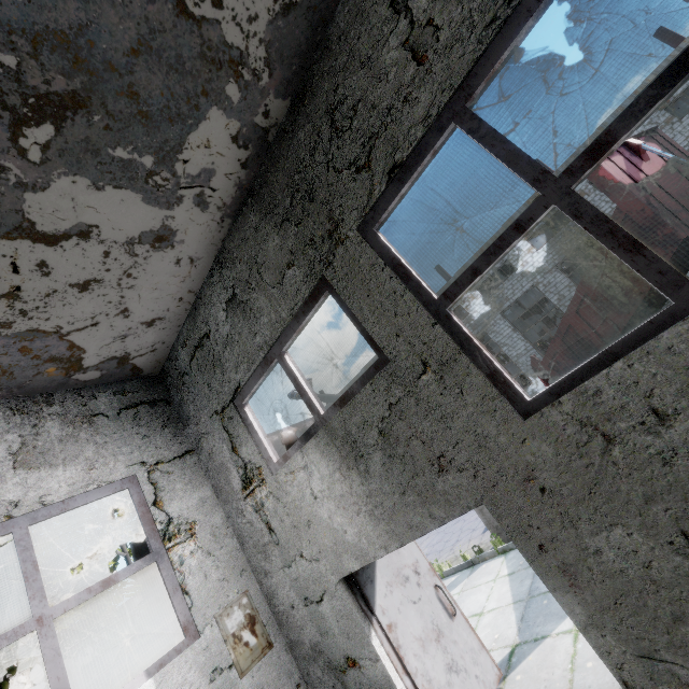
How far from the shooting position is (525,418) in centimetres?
293

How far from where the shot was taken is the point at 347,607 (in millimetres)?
4344

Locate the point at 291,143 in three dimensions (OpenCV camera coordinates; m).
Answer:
(-0.65, -2.44, 4.19)

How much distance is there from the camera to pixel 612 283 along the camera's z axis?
29.0ft

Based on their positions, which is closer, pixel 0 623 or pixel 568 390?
pixel 568 390

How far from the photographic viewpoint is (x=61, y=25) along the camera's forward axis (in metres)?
2.64

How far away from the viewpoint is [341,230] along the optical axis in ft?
12.6

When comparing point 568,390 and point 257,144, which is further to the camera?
point 257,144

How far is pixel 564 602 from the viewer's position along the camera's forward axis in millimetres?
2840

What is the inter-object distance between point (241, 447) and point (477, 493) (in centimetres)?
361

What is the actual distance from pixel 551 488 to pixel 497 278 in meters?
35.6

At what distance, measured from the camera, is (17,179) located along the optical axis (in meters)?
3.22

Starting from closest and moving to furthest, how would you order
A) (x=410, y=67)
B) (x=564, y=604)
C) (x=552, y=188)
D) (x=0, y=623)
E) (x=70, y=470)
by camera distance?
(x=552, y=188) → (x=564, y=604) → (x=410, y=67) → (x=70, y=470) → (x=0, y=623)

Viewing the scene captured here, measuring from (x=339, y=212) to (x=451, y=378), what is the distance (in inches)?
85.5

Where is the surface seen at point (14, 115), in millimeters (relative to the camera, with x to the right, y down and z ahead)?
(-2756, -1910, 2877)

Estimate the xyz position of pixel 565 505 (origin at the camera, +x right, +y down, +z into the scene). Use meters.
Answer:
(1.78, 1.29, 2.77)

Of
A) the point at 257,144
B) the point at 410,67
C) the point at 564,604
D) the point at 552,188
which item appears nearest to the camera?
the point at 552,188

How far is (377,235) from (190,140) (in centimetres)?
234

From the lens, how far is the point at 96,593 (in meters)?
4.39

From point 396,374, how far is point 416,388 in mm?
251

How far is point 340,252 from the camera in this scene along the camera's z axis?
3891mm

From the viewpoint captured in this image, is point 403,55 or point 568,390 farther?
point 403,55

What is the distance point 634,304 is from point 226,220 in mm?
9723
